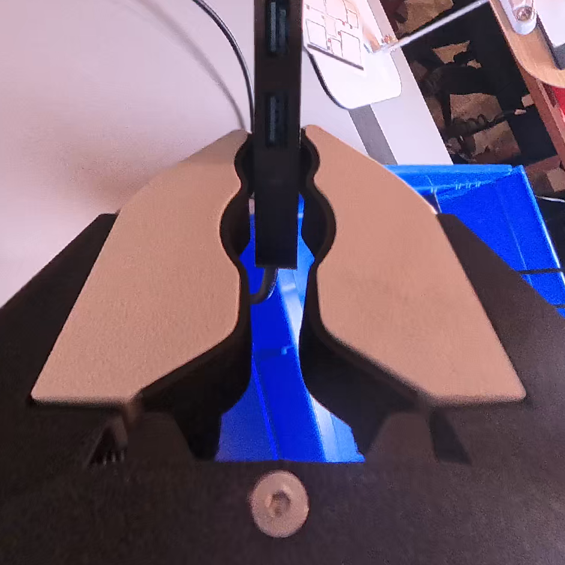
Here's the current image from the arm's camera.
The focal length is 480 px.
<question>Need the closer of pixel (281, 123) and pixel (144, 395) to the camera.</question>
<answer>Pixel (144, 395)</answer>
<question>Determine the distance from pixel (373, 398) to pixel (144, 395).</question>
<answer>0.031 m</answer>
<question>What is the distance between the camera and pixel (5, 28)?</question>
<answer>0.201 m</answer>
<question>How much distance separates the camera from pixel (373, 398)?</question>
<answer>0.074 m</answer>
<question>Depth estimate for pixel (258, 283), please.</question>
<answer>0.228 m</answer>
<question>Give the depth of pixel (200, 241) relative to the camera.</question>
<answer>0.089 m</answer>
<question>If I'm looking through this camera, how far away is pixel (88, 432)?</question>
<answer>0.066 m</answer>
